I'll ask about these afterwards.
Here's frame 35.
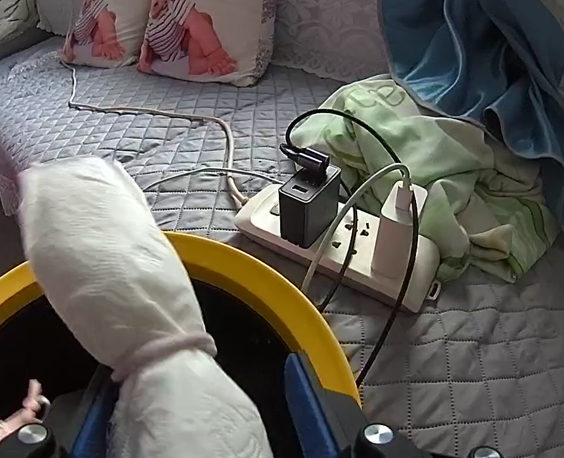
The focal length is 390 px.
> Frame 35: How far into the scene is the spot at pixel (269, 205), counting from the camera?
I'd estimate 15.5 in.
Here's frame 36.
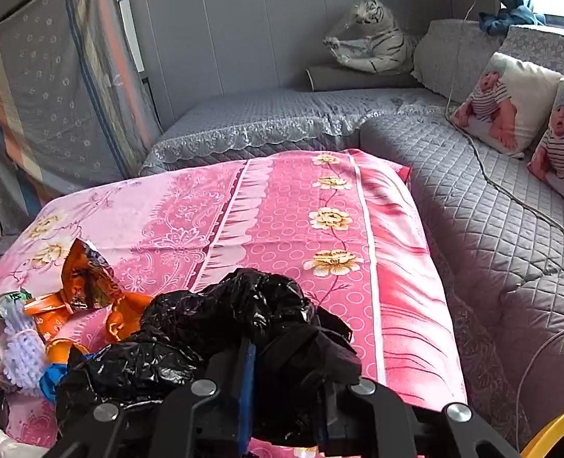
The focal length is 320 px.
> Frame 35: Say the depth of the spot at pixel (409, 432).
The camera is 9.3 in from the spot at pixel (409, 432).
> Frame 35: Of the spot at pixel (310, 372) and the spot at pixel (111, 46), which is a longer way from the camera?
The spot at pixel (111, 46) is further away.
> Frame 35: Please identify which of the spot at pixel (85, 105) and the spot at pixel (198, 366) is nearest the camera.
Going with the spot at pixel (198, 366).
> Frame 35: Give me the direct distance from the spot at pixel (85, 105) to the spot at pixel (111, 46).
Around 13.5 in, point to point.
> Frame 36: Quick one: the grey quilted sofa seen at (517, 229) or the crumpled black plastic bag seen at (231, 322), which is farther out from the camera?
The grey quilted sofa, it's more distant.
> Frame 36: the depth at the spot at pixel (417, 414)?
Maybe 2.7 in.
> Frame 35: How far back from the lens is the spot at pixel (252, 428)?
Close to 3.3 in.
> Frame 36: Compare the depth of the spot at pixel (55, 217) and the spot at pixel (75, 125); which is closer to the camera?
The spot at pixel (55, 217) is in front.
